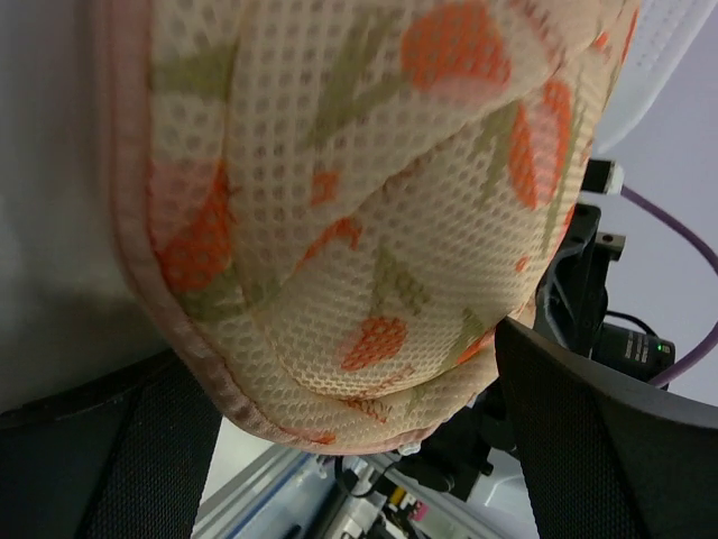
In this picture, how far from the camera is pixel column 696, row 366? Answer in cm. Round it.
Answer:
63
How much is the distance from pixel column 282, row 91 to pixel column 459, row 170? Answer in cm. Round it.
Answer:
4
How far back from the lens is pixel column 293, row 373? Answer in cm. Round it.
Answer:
10
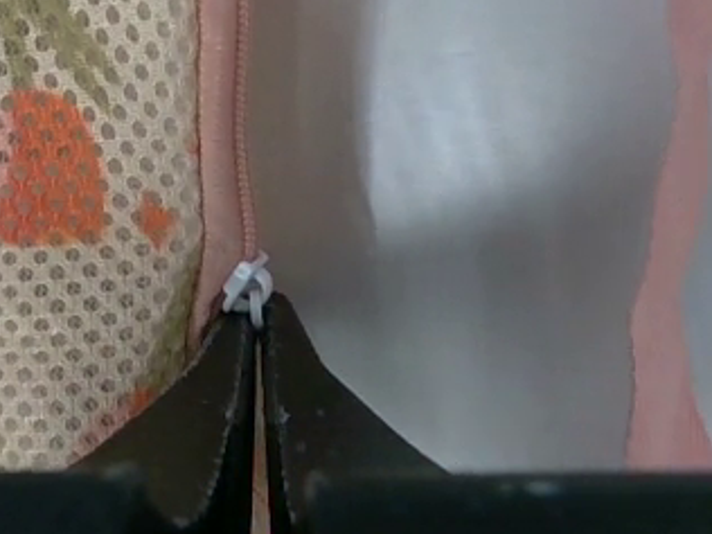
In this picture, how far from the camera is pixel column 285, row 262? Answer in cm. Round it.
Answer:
15
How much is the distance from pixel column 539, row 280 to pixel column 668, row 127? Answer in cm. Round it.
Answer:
3
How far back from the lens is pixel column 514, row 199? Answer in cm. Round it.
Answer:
13
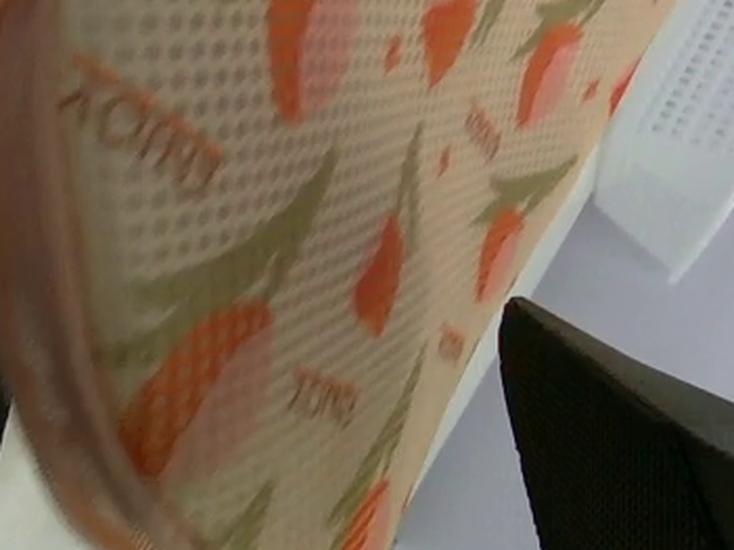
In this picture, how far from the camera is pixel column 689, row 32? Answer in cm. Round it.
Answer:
66
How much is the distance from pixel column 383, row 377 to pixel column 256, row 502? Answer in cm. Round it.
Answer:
4
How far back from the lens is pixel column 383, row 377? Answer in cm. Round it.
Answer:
15
